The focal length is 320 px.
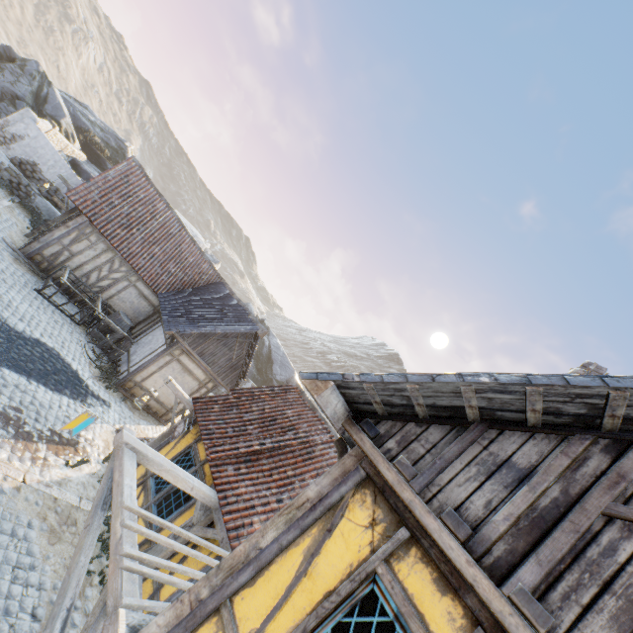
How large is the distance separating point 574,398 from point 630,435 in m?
0.58

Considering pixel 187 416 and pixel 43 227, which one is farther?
pixel 43 227

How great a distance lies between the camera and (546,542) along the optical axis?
226cm

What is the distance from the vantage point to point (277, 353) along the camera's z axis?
34.5m

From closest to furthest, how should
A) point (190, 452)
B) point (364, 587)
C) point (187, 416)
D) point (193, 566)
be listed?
point (364, 587), point (193, 566), point (190, 452), point (187, 416)

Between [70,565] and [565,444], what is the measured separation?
5920 millimetres

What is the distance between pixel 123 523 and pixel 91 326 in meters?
12.0

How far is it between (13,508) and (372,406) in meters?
7.56

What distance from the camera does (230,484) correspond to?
744cm

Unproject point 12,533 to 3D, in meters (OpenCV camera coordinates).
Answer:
(-5.63, 4.02, 5.86)

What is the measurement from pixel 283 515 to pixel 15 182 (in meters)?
21.7

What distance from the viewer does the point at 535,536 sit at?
7.65 feet

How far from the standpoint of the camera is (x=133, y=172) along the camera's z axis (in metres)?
15.5

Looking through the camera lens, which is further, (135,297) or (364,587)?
(135,297)

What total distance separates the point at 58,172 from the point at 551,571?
23652mm

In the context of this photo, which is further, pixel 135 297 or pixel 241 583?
pixel 135 297

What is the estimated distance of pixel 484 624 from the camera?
226 cm

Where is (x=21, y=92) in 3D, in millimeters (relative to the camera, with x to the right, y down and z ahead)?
(-20187, -15318, 21641)

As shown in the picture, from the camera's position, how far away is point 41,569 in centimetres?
589

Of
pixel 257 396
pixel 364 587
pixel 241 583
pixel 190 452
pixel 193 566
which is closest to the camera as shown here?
pixel 364 587

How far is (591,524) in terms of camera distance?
7.39 feet

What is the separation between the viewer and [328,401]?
3377mm

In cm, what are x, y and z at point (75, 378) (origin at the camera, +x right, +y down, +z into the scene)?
(-814, 209, 1070)
